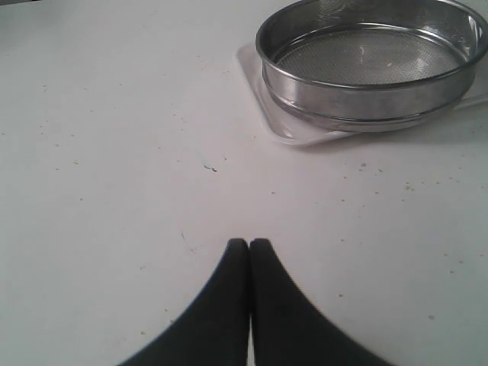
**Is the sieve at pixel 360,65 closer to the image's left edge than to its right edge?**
no

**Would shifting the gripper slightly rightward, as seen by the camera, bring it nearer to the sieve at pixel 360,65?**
yes

